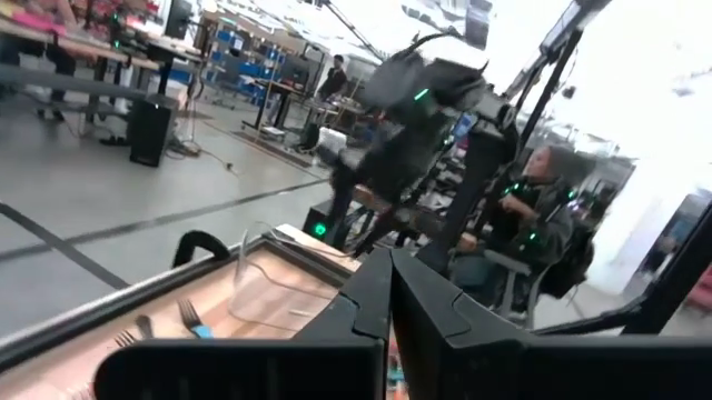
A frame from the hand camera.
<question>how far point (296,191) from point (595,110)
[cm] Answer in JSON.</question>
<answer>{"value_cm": 384}</answer>
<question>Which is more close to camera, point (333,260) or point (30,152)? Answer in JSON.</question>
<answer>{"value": "point (333,260)"}</answer>
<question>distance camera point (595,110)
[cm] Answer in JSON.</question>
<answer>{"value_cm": 443}</answer>
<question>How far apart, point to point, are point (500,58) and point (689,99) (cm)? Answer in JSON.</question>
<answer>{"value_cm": 217}</answer>
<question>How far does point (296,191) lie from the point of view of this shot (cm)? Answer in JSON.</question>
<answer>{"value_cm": 439}</answer>
